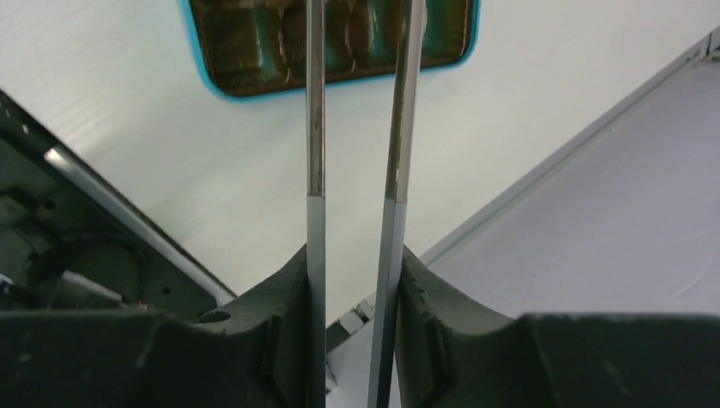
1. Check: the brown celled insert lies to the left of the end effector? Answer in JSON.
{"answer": true}
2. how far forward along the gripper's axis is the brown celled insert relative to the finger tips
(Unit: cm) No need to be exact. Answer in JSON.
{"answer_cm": 13}
